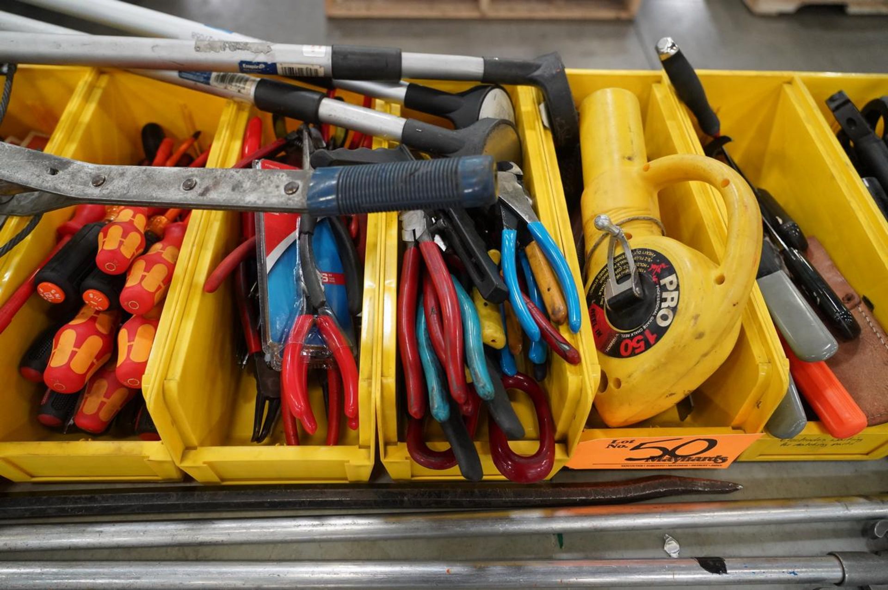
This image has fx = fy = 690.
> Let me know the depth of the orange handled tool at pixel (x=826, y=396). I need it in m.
about 0.656 m
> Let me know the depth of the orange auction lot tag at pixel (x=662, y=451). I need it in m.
about 0.657 m
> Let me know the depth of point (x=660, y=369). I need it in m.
about 0.593 m
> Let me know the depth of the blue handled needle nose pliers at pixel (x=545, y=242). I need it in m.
about 0.630 m
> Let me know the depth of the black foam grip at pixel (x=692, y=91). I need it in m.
about 0.786 m
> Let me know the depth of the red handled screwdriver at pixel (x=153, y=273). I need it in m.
about 0.636 m
